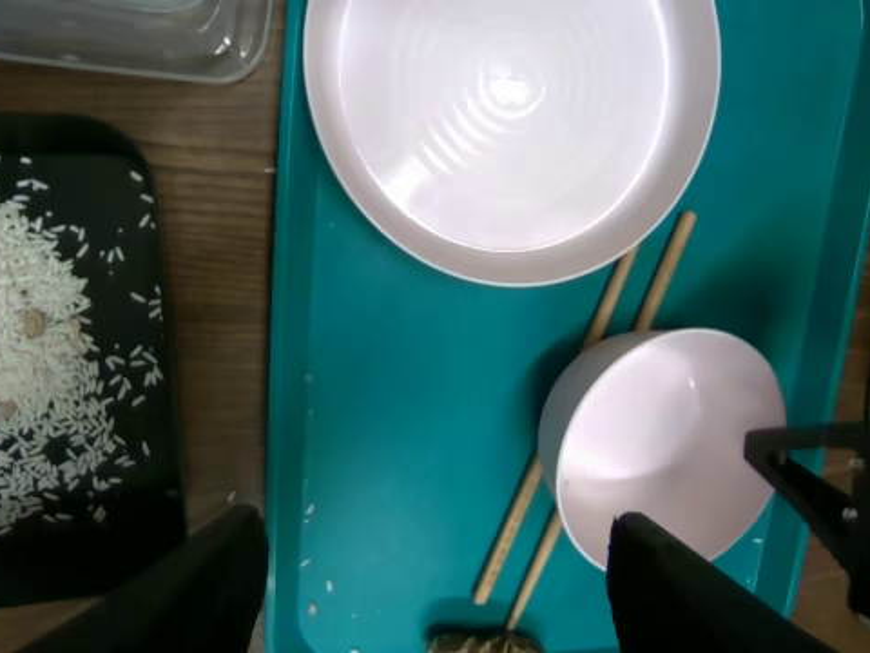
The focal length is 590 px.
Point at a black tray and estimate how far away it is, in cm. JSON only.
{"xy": [69, 559], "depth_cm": 26.0}
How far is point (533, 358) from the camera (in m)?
0.297
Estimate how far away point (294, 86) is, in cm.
24.0
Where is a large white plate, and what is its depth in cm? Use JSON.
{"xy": [513, 111], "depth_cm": 26.9}
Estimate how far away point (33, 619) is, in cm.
27.1
